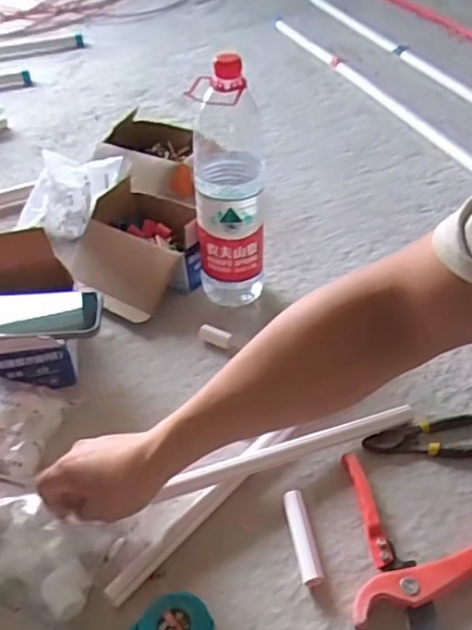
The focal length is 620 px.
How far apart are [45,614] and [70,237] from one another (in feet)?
1.98

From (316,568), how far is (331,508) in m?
0.07

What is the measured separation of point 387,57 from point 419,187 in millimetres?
596

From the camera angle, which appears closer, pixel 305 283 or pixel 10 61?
pixel 305 283

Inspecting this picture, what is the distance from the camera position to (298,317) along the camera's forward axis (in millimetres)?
452

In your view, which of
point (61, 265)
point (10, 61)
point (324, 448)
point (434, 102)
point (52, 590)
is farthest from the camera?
point (10, 61)

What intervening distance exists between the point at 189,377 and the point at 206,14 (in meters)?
1.46

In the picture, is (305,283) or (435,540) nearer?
(435,540)

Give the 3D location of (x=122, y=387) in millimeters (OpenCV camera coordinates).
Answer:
(-141, 91, 760)

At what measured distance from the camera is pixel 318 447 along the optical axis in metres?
0.66

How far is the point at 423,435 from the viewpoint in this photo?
681 millimetres

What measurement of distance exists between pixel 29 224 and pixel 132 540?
59.0 centimetres

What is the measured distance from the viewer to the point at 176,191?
42.61 inches

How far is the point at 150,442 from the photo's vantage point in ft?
1.66

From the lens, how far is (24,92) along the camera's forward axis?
1.46m

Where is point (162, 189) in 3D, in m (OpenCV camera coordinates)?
(-0.125, -0.210, 1.058)

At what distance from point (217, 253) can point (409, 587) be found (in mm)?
460

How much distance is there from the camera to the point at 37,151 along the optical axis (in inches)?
48.08

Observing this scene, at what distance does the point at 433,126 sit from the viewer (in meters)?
1.27

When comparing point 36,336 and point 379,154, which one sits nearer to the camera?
point 36,336

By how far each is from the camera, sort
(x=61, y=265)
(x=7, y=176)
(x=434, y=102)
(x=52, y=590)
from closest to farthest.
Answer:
(x=52, y=590)
(x=61, y=265)
(x=7, y=176)
(x=434, y=102)

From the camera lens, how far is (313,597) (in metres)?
0.55

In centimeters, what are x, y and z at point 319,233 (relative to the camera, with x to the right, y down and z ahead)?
(13.4, -13.0, 99.8)
